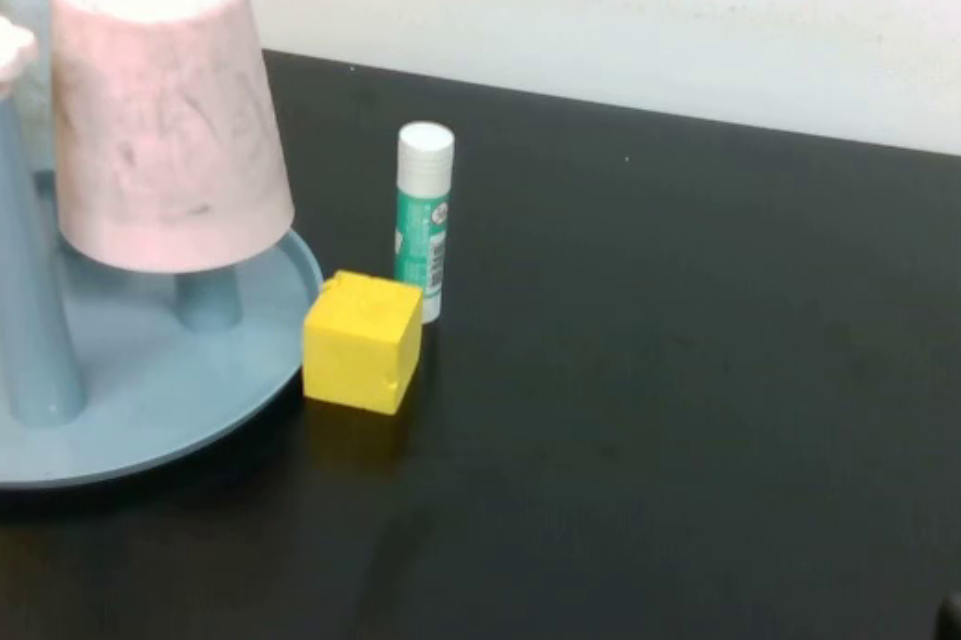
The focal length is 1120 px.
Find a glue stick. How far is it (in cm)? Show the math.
Pixel: (425, 141)
Edge pixels: (397, 221), (445, 223)
Size in pixels = sqrt((445 - 397)^2 + (223 - 221)^2) = 48 px
Physical size ≈ 1.7 cm
Depth = focal length * physical size / size in pixels = 1120 * 1.7 / 48 = 39.7 cm
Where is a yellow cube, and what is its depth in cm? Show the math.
Pixel: (362, 331)
Edge pixels: (348, 406), (374, 278)
Size in pixels = sqrt((374 - 348)^2 + (406 - 278)^2) = 131 px
Physical size ≈ 4.5 cm
Depth = focal length * physical size / size in pixels = 1120 * 4.5 / 131 = 38.5 cm
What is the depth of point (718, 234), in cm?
49.5
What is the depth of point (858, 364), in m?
0.441
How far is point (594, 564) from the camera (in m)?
0.348
